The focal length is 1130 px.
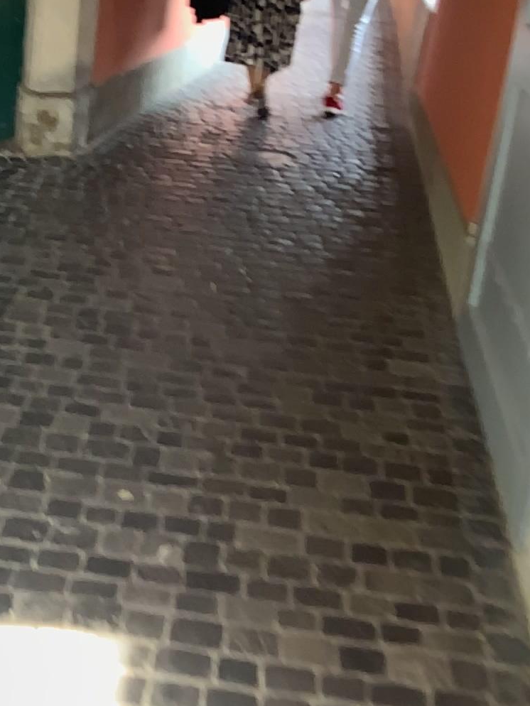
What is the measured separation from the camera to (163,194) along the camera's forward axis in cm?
479

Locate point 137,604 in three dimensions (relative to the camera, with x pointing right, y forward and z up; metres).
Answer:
(-0.26, 2.33, -0.51)

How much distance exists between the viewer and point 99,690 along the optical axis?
210 centimetres

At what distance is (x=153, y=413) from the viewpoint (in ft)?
10.2

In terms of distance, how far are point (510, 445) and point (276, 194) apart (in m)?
2.33

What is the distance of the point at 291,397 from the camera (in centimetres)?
328

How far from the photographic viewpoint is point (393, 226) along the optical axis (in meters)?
4.69

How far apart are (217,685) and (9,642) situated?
0.40m

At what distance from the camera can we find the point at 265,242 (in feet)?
14.4

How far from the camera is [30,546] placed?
2458mm

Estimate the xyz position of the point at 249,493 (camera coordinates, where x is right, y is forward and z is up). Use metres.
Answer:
(-0.04, 2.79, -0.34)

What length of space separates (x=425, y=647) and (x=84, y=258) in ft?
7.14

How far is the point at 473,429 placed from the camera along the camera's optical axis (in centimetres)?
319

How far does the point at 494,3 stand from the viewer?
4716 millimetres

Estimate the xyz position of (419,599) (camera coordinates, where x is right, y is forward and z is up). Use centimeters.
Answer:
(33, 247, -52)
